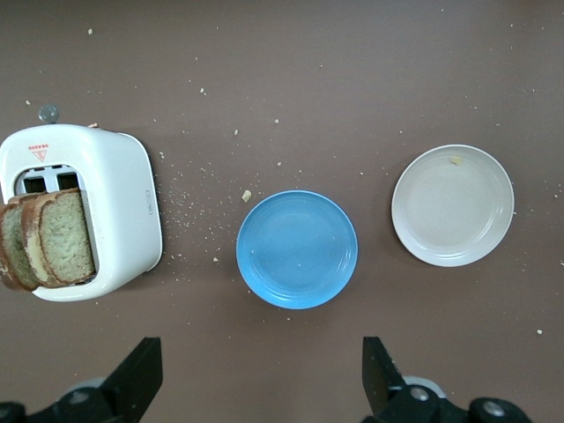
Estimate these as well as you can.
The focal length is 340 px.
[request] Looking at this photo's reflection in a mirror, which side of the picture is the toaster at 48,158 on, right or left?
[reply] right
[request] Would an arrow drawn from the gripper pointing toward the toaster at 48,158 aim to the right or left?
[reply] left
